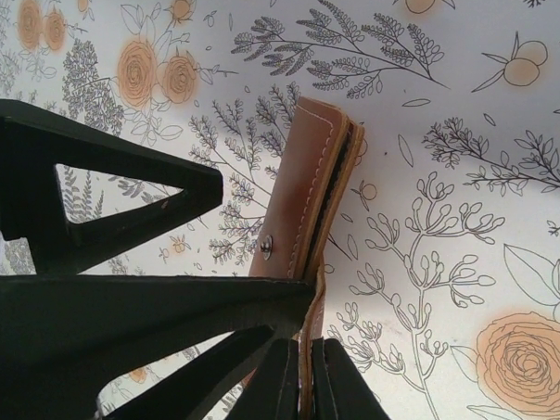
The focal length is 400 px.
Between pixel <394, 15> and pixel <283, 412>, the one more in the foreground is pixel <283, 412>.
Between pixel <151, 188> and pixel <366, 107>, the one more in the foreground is pixel <366, 107>.
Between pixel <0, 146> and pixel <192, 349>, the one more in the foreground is pixel <0, 146>.
